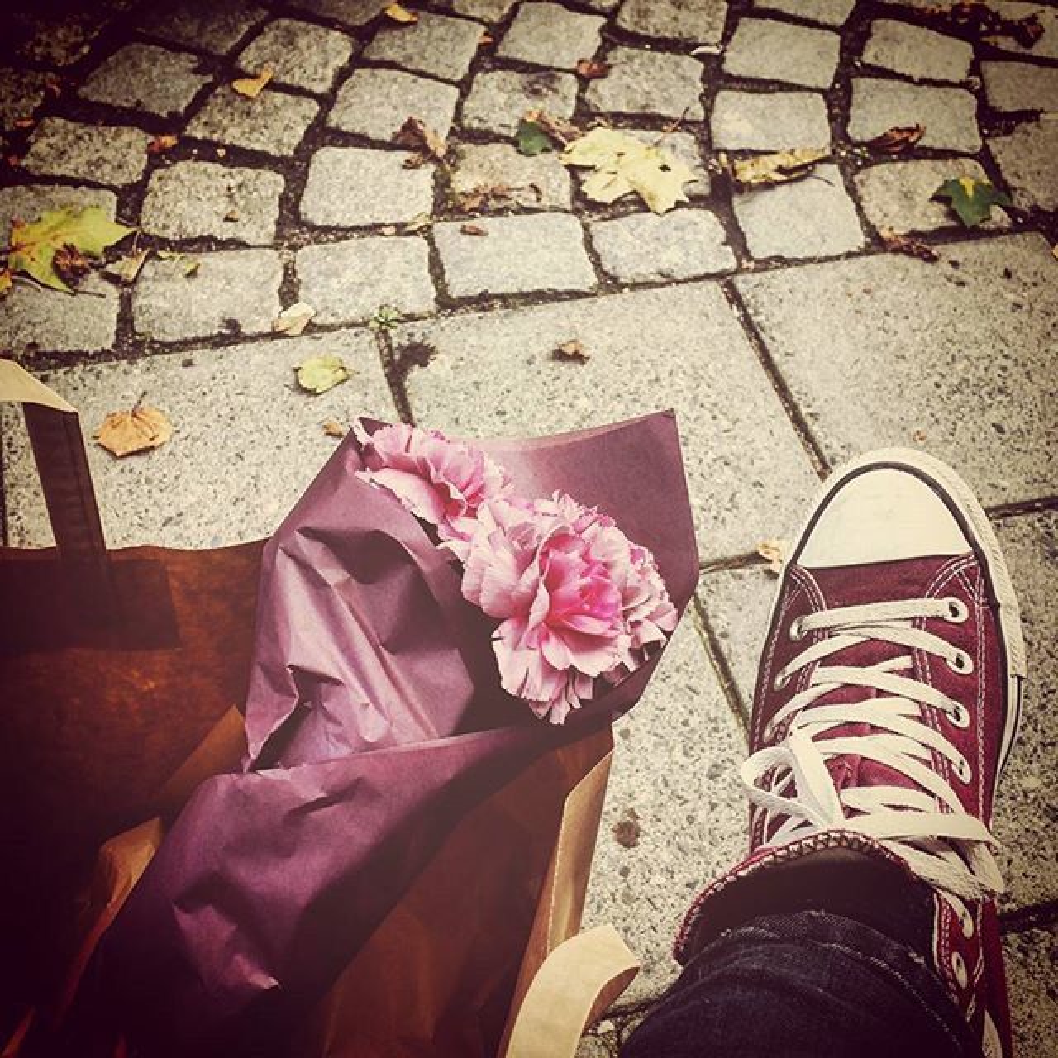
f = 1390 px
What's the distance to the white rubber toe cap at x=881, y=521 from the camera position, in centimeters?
The white rubber toe cap at x=881, y=521 lies at roughly 72.7 centimeters from the camera.

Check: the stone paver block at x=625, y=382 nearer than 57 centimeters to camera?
no

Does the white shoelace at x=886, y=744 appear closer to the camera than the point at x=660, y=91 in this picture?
yes

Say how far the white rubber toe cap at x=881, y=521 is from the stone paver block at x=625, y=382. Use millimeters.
The actual distance between the white rubber toe cap at x=881, y=521 and the stone paver block at x=625, y=382 is close to 171 millimeters.

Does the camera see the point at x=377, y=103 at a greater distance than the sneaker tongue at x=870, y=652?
yes

